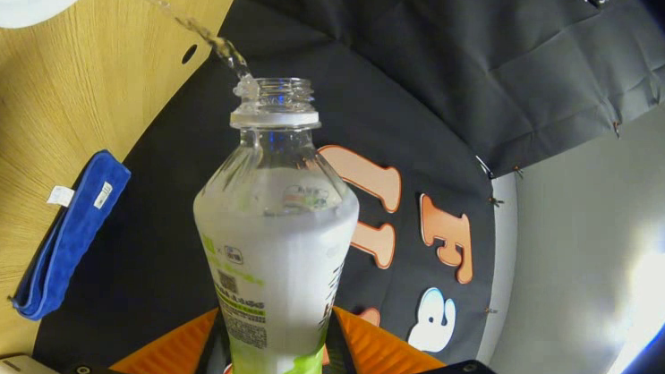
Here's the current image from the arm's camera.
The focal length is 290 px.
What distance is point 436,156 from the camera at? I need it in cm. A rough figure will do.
~90 centimetres.
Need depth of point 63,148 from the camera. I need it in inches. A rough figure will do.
~10 inches.
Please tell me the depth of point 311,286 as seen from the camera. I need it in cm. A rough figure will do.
~9 centimetres.
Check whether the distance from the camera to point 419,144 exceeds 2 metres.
No.
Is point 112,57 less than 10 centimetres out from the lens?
No.
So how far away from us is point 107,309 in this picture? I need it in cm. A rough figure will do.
~32 centimetres.
